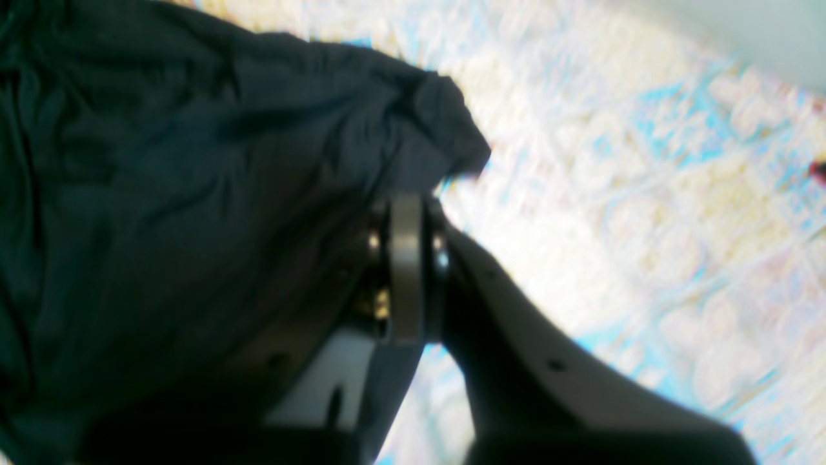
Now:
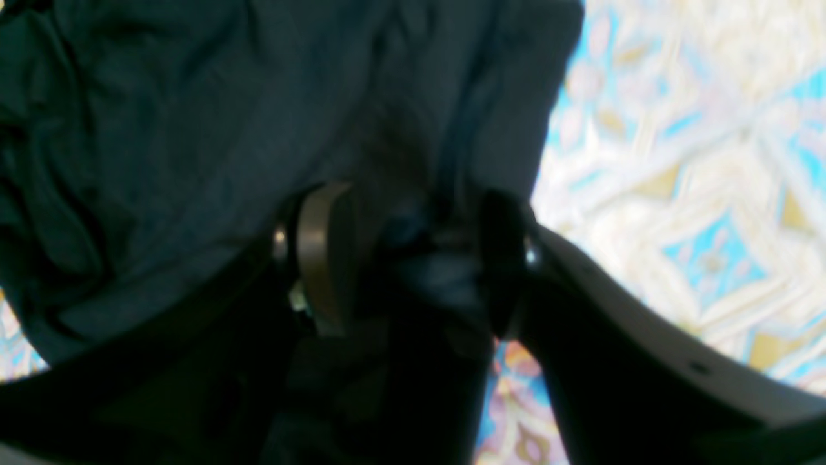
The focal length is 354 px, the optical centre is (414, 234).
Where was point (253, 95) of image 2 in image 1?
[235, 253]
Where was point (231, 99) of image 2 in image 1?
[214, 250]
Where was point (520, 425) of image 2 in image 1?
out of view
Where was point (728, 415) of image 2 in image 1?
on the gripper
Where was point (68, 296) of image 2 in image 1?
out of view
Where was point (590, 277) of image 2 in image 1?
on the gripper
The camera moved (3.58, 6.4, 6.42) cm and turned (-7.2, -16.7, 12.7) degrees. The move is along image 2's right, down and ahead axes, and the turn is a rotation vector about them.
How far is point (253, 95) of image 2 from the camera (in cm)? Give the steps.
In image 1: (235, 253)
Lens distortion: small
With the camera's turn undone = (235, 253) rotated by (7.2, 16.7, -12.7) degrees = (353, 233)
Shift in y = 233 - 95 = 138 px
Pixels from centre = 233 - 234 = -1 px
Depth = (focal length * move down - pixels from centre * move ahead) / shift = (354 * 6.4 - (-1) * 6.42) / 138 = (2265.6 - (-6.42)) / 138 = 2272.02 / 138 = 16.5 cm
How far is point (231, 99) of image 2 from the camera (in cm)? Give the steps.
In image 1: (214, 250)
Lens distortion: small
With the camera's turn undone = (214, 250) rotated by (7.2, 16.7, -12.7) degrees = (336, 234)
Shift in y = 234 - 99 = 135 px
Pixels from centre = 234 - 234 = 0 px
Depth = (focal length * move down - pixels from centre * move ahead) / shift = (354 * 6.4 - 0 * 6.42) / 135 = (2265.6 - 0) / 135 = 2265.6 / 135 = 16.8 cm
